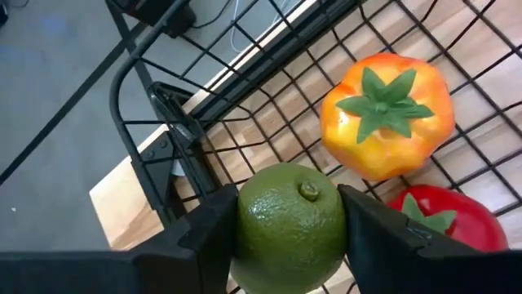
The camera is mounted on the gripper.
To reach the orange-yellow tomato-like fruit near (383, 115), which way would the green lime need to slide across the image, right or left? Format: JSON
=> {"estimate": "right"}
Is the orange-yellow tomato-like fruit near (383, 115) positioned nearer to the camera than the green lime, or farther away from it? Answer with closer or farther. Format: JSON
=> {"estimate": "farther"}
Given a maximum jaw aperture of 11 cm, is the orange-yellow tomato-like fruit near (383, 115) narrow enough to be grasped between the jaws? Format: JSON
=> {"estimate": true}
vertically in the picture, does the green lime go down or up to reach the orange-yellow tomato-like fruit near (383, 115)? Format: JSON
=> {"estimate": "up"}
